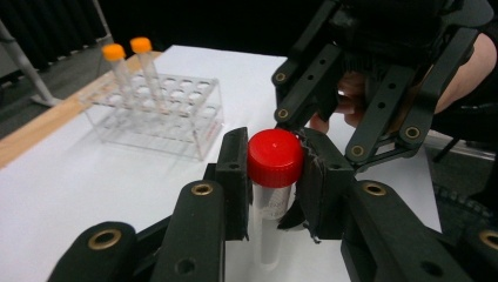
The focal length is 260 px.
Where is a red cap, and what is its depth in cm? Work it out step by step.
Pixel: (275, 149)
Edge pixels: (275, 129), (275, 187)
Span in pixels = 187 - 129 = 58 px
Physical span ≈ 2.1 cm
Distance = focal length × physical span / span in pixels = 260 × 2.1 / 58 = 9.4 cm
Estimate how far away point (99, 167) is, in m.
0.317
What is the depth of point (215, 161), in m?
0.316
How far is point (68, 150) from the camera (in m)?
0.342
